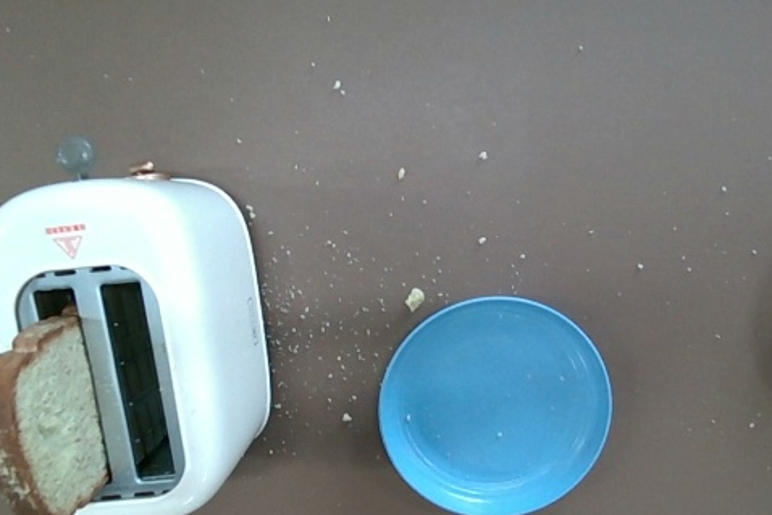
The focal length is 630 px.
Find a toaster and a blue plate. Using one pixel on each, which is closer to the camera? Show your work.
Toaster: at (146, 249), depth ≈ 36.8 cm
Blue plate: at (495, 401), depth ≈ 54.9 cm
Comparison: 36.8 < 54.9
Closer: toaster
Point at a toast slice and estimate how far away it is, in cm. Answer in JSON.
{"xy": [42, 430], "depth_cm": 33.7}
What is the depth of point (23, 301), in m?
0.376
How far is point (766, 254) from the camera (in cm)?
52.8
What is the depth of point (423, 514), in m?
0.578
